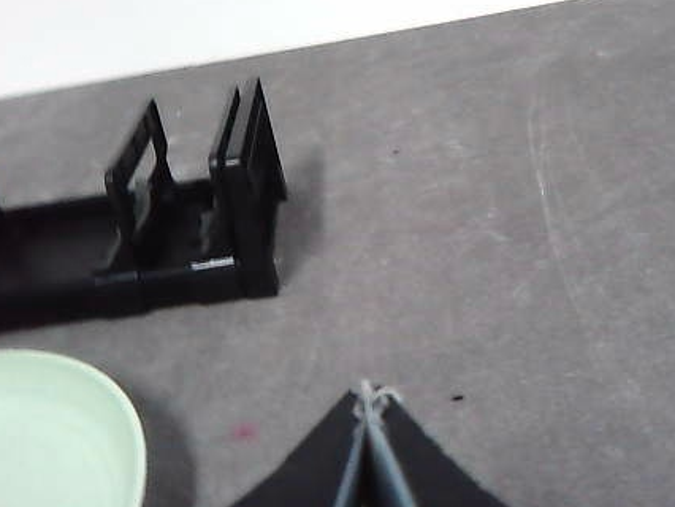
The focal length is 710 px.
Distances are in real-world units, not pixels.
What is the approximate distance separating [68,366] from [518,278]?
211 mm

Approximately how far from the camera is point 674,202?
380 mm

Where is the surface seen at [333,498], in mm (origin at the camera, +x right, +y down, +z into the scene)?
(0, 31, 89)

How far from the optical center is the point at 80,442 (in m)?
0.307

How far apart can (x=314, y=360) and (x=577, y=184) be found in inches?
7.72

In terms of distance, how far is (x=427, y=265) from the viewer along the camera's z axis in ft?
1.217

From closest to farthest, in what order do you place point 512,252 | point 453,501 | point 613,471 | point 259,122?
point 453,501, point 613,471, point 512,252, point 259,122

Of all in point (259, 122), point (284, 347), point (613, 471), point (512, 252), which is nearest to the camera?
point (613, 471)

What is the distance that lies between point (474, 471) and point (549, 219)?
0.176 metres

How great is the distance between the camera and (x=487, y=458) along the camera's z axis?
0.853 ft

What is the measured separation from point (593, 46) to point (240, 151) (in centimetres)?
38.1

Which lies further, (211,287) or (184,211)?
(184,211)

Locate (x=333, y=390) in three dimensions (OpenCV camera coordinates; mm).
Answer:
(-2, 59, 305)

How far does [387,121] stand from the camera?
54.0 cm

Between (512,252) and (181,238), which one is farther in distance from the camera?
(181,238)

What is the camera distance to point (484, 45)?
644 millimetres

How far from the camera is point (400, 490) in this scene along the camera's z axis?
0.300 feet

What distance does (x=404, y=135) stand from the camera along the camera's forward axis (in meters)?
0.512

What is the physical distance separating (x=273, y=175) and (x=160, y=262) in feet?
0.293

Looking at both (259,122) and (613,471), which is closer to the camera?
(613,471)

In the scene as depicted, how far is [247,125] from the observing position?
14.80 inches

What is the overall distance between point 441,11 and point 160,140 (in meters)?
0.375

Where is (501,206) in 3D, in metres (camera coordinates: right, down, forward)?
(0.094, -0.027, 0.407)
